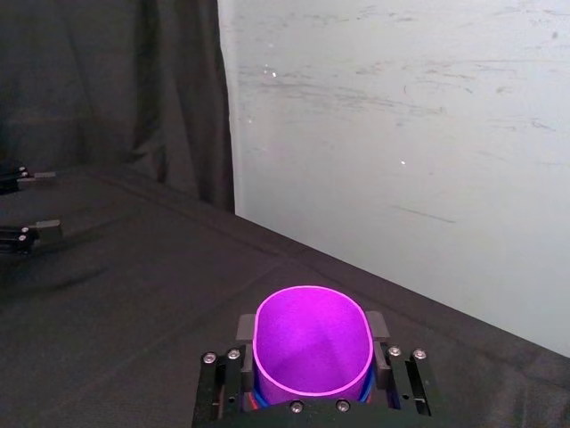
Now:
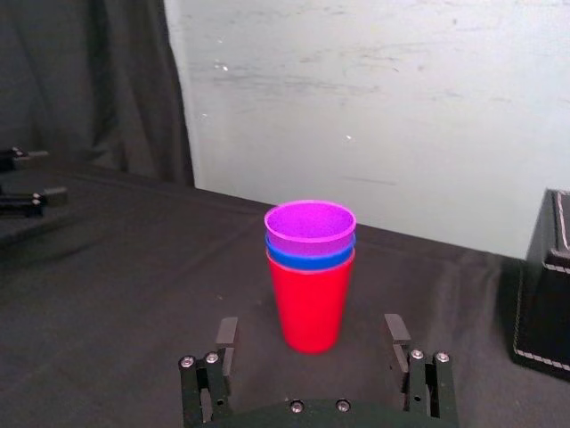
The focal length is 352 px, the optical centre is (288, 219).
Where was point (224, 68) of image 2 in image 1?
[273, 74]
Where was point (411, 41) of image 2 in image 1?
[492, 57]
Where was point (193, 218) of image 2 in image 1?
[209, 253]
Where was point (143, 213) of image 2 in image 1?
[160, 238]
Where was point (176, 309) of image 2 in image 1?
[155, 389]
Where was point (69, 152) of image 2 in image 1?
[109, 153]
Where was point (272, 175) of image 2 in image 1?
[314, 193]
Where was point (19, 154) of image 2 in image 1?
[23, 175]
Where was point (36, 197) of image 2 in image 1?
[23, 232]
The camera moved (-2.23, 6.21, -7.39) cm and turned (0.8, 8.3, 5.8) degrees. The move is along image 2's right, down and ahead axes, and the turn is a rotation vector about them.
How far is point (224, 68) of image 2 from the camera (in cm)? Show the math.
Match in image 1: (273, 74)
Lens distortion: small
Corrected for the turn = (273, 74) rotated by (-0.8, -8.3, -5.8) degrees = (207, 82)
Parallax in x = 207 - 224 = -17 px
Pixels from centre = 207 - 288 = -81 px
Depth = (focal length * move right - pixels from centre * move ahead) / parallax = (352 * (-2.23) - (-81) * (-7.39)) / (-17) = (-784.96 - 598.59) / (-17) = -1383.55 / (-17) = 81.4 cm
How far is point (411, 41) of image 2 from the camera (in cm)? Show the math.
Match in image 1: (492, 57)
Lens distortion: small
Corrected for the turn = (492, 57) rotated by (-0.8, -8.3, -5.8) degrees = (412, 57)
Parallax in y = 57 - 41 = 16 px
Pixels from centre = 57 - 219 = -162 px
Depth = (focal length * move down - pixels from centre * move ahead) / parallax = (352 * 6.21 - (-162) * (-7.39)) / 16 = (2185.92 - 1197.18) / 16 = 988.74 / 16 = 61.8 cm
